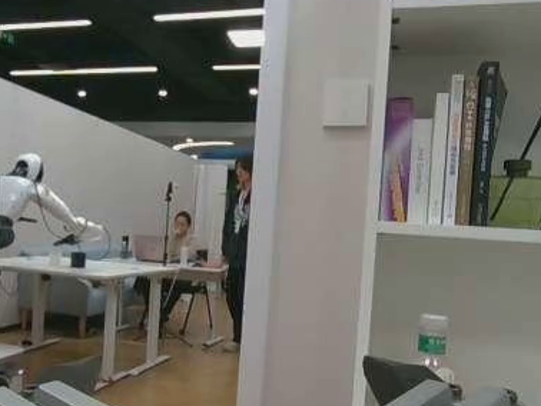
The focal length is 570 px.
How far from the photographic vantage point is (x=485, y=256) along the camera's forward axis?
1084mm

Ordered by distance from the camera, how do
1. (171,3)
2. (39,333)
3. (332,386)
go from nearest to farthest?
(332,386) < (39,333) < (171,3)

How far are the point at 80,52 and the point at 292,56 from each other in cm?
693.5

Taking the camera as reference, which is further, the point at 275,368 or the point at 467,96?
the point at 275,368

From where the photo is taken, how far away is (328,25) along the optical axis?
1.185 metres

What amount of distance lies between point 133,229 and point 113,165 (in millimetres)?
842

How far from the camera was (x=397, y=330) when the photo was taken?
110.6 cm

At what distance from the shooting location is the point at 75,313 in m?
4.647

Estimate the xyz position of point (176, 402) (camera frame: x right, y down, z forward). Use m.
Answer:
(-0.585, 1.246, 3.397)

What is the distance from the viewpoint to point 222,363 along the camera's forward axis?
4.485 metres

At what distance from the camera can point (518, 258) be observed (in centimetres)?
107.3

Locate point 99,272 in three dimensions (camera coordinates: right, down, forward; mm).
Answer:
(-1099, 444, 3492)

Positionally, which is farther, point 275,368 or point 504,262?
point 275,368

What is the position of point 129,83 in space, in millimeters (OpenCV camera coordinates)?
(-1871, -1578, 7360)

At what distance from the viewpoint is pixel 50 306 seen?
15.394ft

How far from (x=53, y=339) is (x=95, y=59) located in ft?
14.050

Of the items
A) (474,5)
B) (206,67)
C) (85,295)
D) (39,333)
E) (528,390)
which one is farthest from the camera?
(206,67)

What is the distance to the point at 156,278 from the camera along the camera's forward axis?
13.255ft

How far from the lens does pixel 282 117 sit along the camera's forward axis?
3.902 feet

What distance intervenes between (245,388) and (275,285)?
0.225 meters

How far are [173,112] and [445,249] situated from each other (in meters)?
6.516

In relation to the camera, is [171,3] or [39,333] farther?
[171,3]

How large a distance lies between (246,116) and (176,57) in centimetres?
119.1
